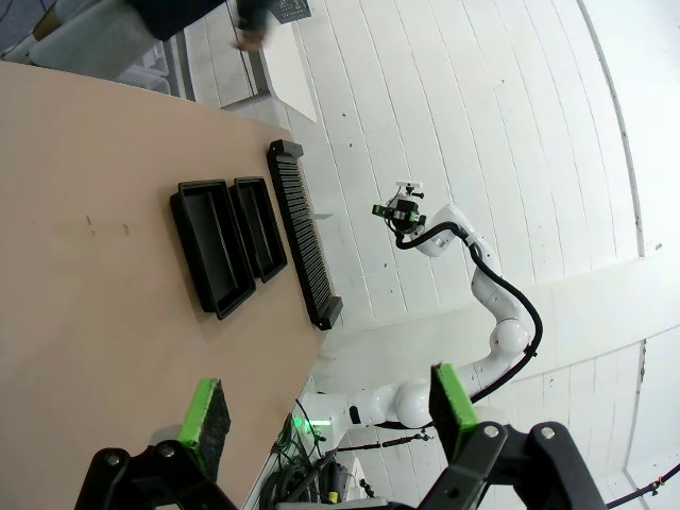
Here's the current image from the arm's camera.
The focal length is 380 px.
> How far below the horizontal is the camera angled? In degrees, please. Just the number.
12
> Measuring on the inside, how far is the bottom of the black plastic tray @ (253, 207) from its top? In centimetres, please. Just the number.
2
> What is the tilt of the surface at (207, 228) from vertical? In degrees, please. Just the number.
90
